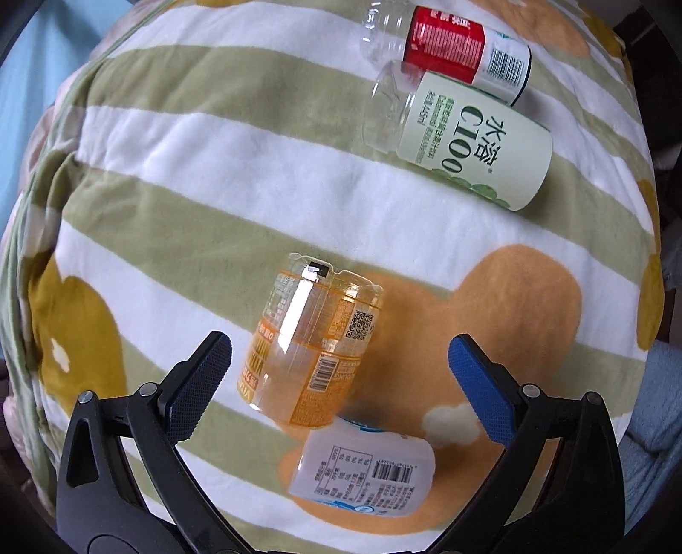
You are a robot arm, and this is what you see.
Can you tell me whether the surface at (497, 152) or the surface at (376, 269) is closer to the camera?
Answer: The surface at (497, 152)
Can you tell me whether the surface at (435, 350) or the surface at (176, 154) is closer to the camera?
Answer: The surface at (435, 350)
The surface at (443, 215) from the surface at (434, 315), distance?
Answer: Around 6.0cm
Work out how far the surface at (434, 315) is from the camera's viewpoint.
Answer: Around 14.0cm
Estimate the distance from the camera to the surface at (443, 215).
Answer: Around 14.7cm
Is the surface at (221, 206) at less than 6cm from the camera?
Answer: Nope
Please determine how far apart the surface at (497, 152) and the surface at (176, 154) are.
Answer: Around 21.1cm
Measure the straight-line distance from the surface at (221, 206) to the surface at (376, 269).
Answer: Around 10.6cm
